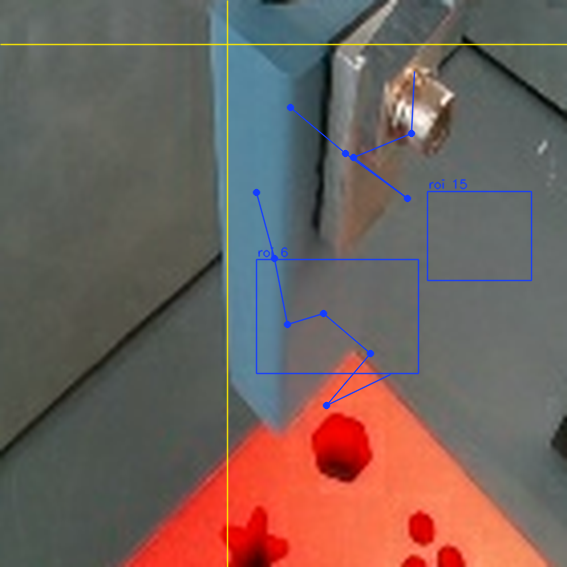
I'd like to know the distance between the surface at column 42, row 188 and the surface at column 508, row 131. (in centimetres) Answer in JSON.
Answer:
{"estimate_cm": 40.6}
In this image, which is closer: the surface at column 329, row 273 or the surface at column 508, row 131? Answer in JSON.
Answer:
{"estimate": "surface at column 329, row 273"}
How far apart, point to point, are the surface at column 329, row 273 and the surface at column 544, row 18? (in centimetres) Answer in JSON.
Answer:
{"estimate_cm": 51.8}
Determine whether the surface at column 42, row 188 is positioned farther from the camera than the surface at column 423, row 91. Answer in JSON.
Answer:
{"estimate": true}
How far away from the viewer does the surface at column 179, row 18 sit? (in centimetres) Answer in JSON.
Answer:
{"estimate_cm": 47.4}
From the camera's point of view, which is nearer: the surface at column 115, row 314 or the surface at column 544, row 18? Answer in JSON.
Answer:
{"estimate": "surface at column 115, row 314"}
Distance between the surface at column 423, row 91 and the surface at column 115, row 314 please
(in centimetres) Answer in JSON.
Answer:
{"estimate_cm": 37.5}
